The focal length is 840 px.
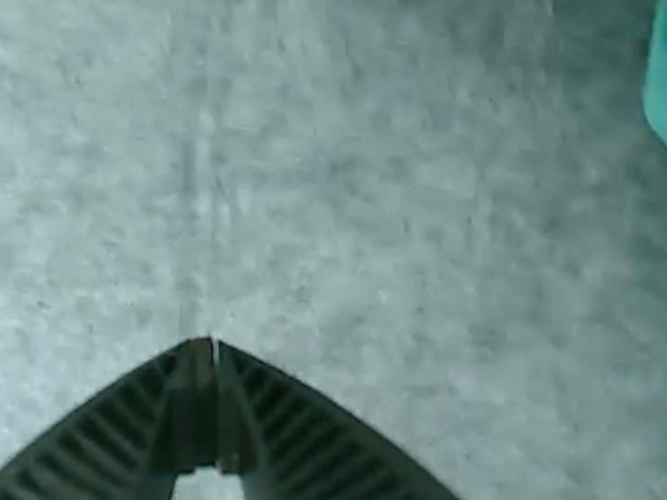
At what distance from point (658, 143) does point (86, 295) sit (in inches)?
5.43

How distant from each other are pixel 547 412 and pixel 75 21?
144 mm

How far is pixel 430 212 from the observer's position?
0.199 metres

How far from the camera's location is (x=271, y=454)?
4.22 inches

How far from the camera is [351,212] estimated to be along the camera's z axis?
19.8 centimetres

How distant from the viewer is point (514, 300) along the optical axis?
0.205 meters

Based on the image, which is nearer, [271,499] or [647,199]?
[271,499]

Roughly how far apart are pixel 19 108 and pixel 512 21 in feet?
0.372

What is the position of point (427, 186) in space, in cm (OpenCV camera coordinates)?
(2.2, -1.5, 19.7)

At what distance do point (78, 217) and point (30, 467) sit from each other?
104mm

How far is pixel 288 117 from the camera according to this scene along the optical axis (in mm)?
191

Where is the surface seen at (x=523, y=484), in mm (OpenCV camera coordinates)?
(46, 57, 214)

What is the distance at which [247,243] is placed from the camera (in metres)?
0.198

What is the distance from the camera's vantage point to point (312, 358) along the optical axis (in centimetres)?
20.5

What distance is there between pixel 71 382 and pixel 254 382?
0.096 meters

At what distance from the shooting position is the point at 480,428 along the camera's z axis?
210mm

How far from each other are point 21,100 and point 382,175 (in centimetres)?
8.5

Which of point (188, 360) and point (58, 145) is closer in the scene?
point (188, 360)

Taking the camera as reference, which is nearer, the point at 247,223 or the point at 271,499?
the point at 271,499

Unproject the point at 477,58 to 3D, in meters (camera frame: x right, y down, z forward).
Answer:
(0.032, -0.043, 0.191)

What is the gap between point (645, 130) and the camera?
19.9 cm
